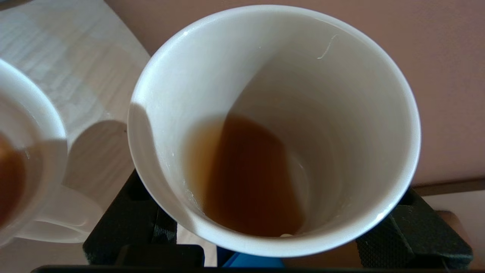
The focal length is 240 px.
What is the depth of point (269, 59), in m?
0.091
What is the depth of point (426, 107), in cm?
27.9
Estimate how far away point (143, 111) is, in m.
0.064
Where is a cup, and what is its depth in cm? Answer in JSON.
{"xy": [302, 75], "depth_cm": 9.3}
